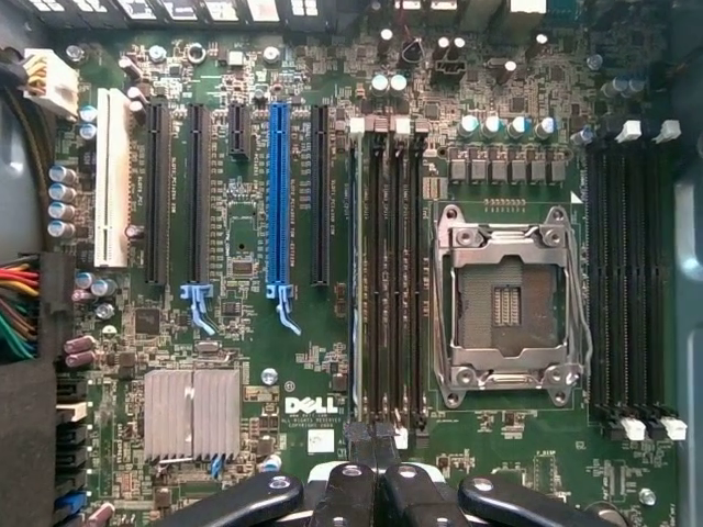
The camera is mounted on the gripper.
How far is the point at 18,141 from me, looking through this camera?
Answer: 8.0 inches
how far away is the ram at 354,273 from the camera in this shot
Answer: 8.6 inches
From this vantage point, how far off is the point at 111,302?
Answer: 8.6 inches
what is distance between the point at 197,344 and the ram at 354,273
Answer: 3.4 inches
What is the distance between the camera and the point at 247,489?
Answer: 3.3 inches
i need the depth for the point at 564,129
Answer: 8.9 inches
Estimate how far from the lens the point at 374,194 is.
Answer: 8.7 inches
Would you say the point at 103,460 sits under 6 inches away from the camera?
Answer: Nope
